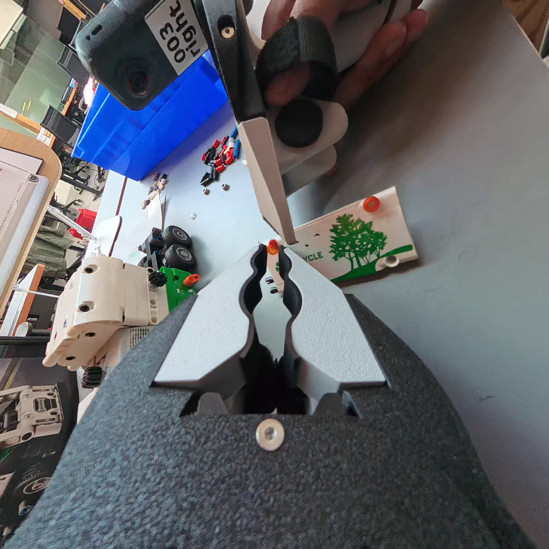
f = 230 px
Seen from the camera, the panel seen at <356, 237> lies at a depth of 13.2 cm.
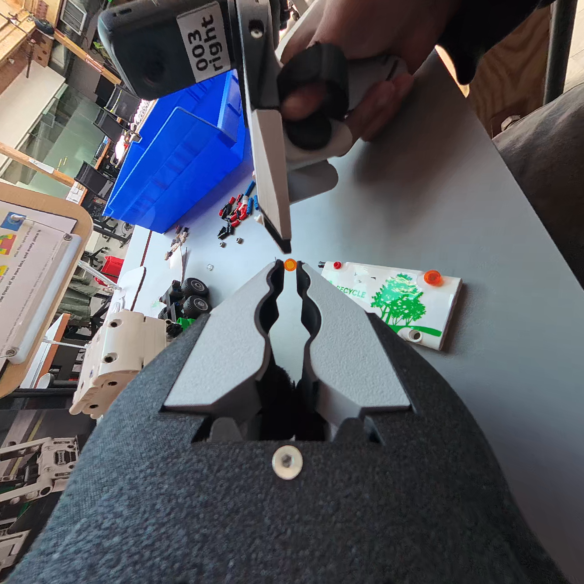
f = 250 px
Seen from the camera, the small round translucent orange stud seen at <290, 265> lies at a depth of 14.7 cm.
